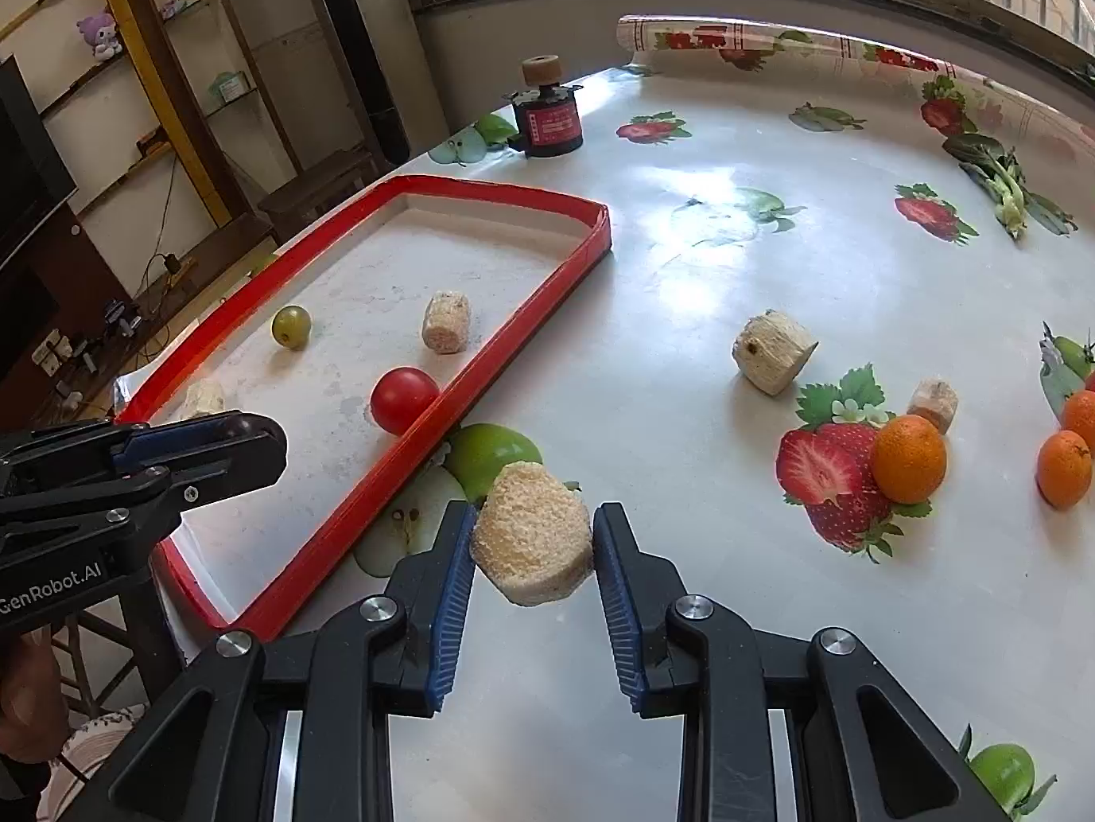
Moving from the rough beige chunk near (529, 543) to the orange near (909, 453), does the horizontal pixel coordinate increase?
yes
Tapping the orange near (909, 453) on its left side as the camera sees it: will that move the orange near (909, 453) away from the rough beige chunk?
yes
